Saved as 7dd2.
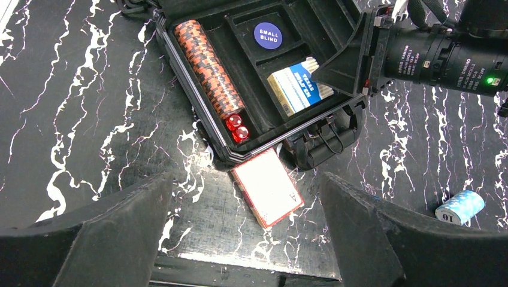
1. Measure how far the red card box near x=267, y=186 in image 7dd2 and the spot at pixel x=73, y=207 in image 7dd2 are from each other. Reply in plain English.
Roughly 23.5 cm.
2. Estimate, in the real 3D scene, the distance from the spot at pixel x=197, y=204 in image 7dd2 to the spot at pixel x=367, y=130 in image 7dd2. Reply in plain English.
Roughly 30.9 cm.
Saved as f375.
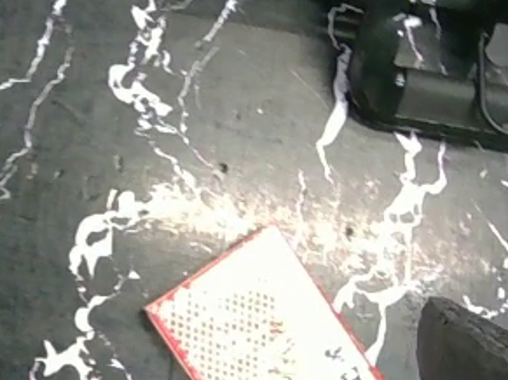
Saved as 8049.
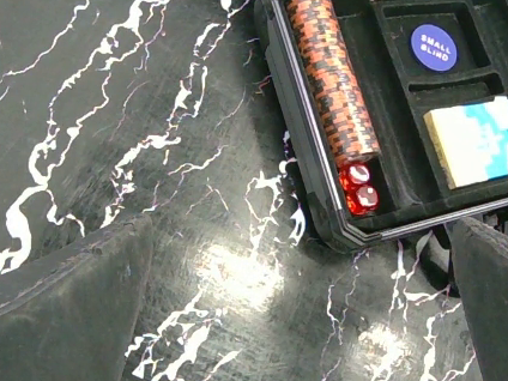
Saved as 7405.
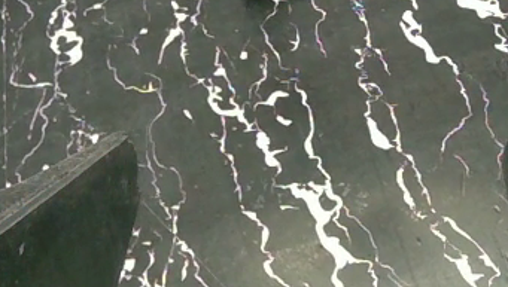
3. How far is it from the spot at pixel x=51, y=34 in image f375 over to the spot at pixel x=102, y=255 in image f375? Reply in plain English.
Estimated: 10.1 cm.
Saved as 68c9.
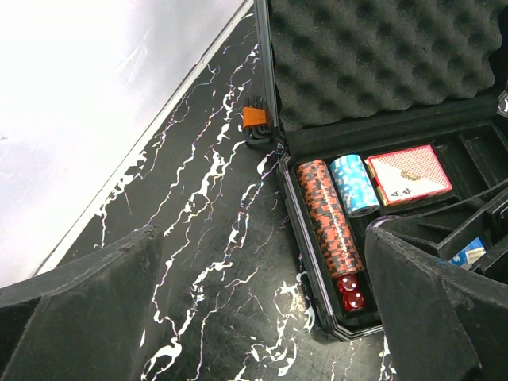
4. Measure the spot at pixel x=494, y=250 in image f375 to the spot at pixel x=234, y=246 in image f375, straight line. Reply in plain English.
Looks like 12.8 cm.
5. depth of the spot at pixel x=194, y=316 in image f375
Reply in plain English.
Roughly 30.6 cm.
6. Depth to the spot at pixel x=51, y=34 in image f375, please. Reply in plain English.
Roughly 33.1 cm from the viewpoint.
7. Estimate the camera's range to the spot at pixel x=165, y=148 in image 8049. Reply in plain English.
The camera is 37.7 cm from the spot at pixel x=165, y=148 in image 8049.
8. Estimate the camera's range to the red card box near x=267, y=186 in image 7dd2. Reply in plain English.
About 34.8 cm.
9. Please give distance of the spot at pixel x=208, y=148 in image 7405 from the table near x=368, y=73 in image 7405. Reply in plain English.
About 11.9 cm.
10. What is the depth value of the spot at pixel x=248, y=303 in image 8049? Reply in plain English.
I'd estimate 36.0 cm.
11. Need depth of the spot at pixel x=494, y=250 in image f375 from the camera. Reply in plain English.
The spot at pixel x=494, y=250 in image f375 sits about 36.0 cm away.
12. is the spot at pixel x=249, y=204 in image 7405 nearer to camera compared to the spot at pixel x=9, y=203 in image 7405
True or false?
false
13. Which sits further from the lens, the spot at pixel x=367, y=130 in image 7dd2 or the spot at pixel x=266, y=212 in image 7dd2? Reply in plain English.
It would be the spot at pixel x=367, y=130 in image 7dd2.
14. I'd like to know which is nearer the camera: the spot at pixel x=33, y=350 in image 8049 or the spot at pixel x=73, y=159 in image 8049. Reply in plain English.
the spot at pixel x=33, y=350 in image 8049
